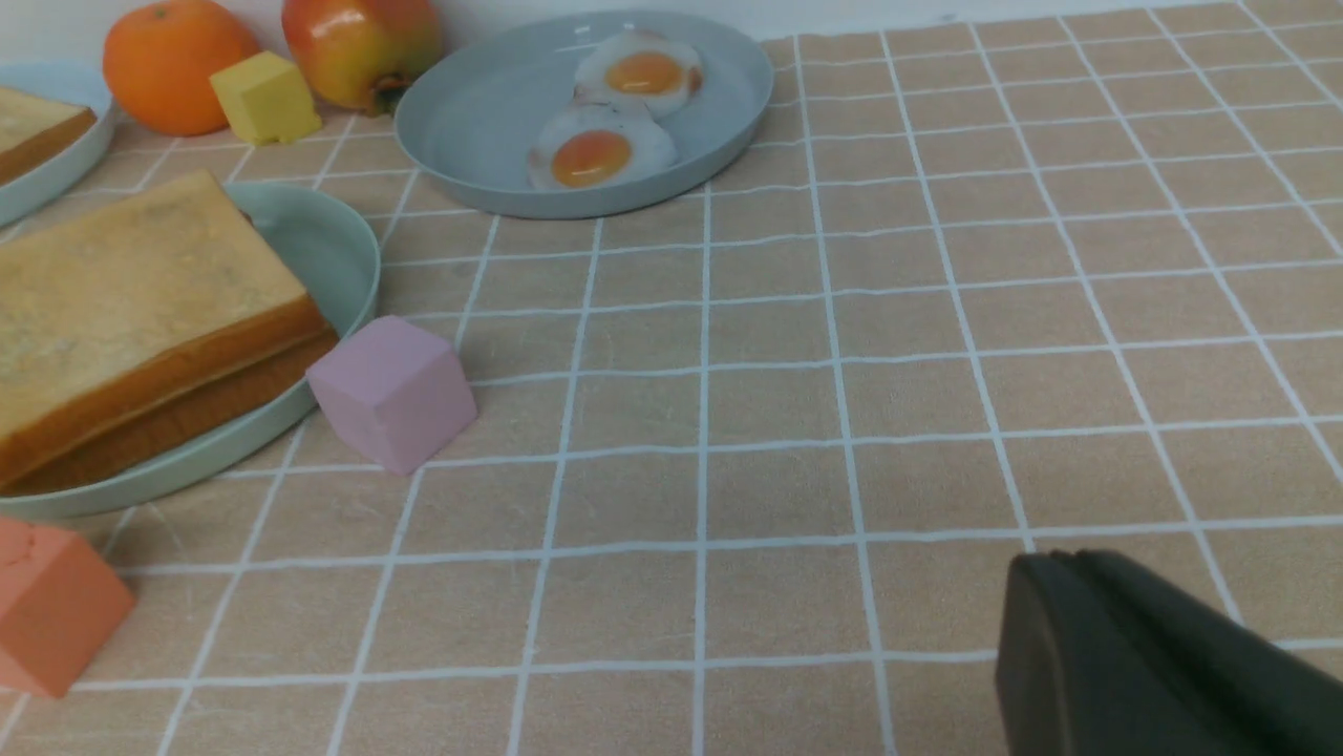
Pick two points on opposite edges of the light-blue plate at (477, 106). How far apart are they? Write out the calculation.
Real span ≈ 18.3 cm
Edge pixels: (400, 142), (771, 89)
Apparent span = √((771 − 400)² + (142 − 89)²) = 375 px
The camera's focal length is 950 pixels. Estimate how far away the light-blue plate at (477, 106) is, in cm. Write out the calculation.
Distance = focal length × real span / apparent span = 950 × 18.3 / 375 = 46.4 cm
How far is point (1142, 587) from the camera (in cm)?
9.8
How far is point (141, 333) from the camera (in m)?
0.32
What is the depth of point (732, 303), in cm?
37.3
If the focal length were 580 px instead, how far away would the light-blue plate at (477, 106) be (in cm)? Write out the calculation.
Distance = focal length × real span / apparent span = 580 × 18.3 / 375 = 28.3 cm
